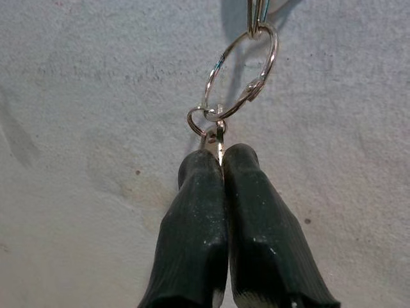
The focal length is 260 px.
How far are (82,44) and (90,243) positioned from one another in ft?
0.57

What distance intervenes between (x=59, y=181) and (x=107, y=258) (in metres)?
0.08

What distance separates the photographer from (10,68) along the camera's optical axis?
17.5cm

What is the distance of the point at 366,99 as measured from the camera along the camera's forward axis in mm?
106

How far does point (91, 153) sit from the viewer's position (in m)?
0.18

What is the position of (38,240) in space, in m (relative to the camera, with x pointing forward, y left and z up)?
(0.271, 0.173, -0.094)

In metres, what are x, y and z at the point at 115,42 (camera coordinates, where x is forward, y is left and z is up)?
(0.136, 0.046, 0.056)

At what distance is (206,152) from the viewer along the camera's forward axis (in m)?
0.11

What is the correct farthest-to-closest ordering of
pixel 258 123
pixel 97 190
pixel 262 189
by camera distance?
pixel 97 190 → pixel 258 123 → pixel 262 189

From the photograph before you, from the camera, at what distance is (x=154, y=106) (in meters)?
0.14

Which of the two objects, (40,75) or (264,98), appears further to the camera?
(40,75)

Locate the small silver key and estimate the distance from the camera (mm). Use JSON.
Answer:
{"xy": [219, 137], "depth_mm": 127}

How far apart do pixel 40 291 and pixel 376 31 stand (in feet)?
1.39

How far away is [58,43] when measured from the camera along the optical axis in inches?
5.93

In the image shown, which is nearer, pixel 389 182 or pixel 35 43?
pixel 389 182

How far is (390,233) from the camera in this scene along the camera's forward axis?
126 millimetres

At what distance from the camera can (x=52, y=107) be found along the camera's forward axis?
0.18m

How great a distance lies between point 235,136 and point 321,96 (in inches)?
1.71
